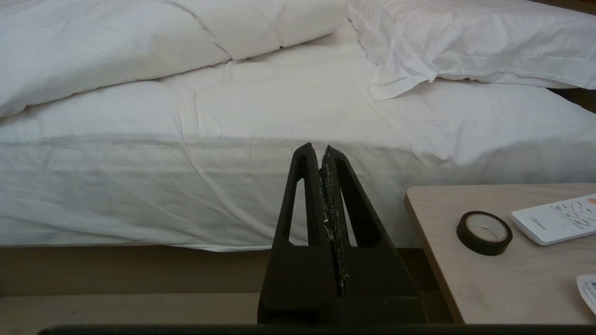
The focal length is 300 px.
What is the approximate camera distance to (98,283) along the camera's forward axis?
787 millimetres

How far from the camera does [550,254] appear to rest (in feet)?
1.137

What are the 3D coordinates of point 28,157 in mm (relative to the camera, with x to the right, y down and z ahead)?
(-422, -16, 470)

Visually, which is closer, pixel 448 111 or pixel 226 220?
pixel 448 111

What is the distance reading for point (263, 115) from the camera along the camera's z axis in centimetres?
48.0

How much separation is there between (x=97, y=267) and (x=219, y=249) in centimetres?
40.3

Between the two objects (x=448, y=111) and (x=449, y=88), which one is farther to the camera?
(x=449, y=88)

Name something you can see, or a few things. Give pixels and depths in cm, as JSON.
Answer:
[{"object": "bedside table", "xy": [435, 204], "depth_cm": 41.0}]

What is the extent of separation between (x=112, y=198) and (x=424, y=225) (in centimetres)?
48.6

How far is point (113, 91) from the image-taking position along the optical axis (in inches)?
20.19

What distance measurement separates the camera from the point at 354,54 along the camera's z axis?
688mm

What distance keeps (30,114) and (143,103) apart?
16.9cm

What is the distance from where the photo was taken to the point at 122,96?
506 mm

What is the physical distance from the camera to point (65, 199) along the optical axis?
19.89 inches

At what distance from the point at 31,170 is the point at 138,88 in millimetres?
209

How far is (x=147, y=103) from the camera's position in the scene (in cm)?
49.9

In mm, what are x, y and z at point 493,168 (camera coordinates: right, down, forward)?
(298, 1, 461)
